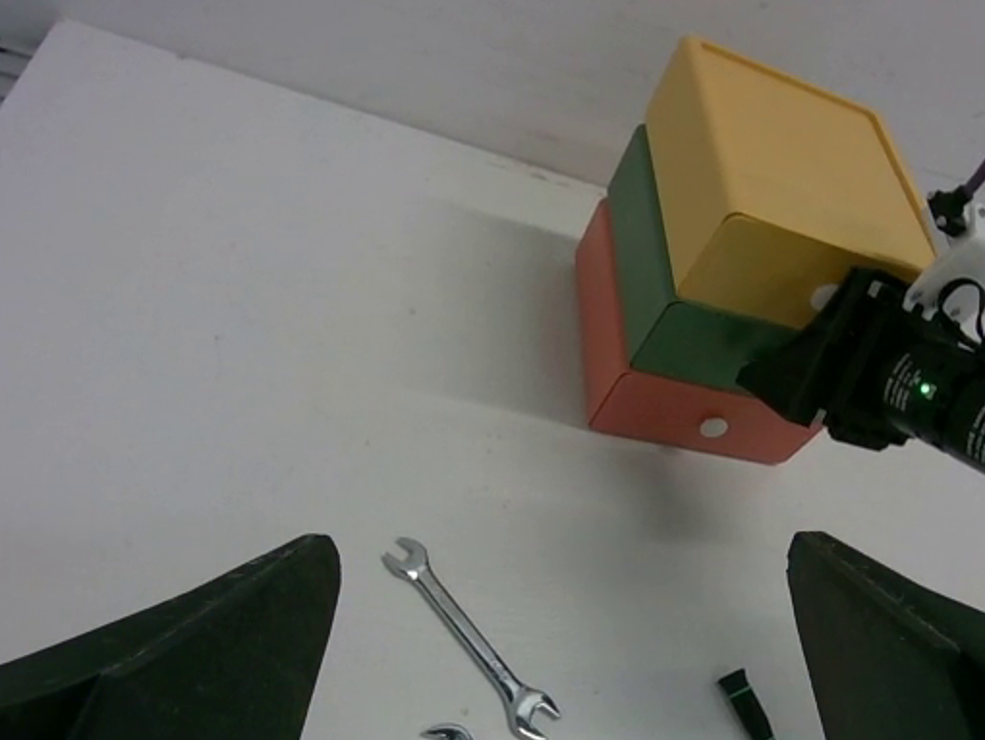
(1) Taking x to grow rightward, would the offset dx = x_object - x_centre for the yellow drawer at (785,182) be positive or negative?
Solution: positive
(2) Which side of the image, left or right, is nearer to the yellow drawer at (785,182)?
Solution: right
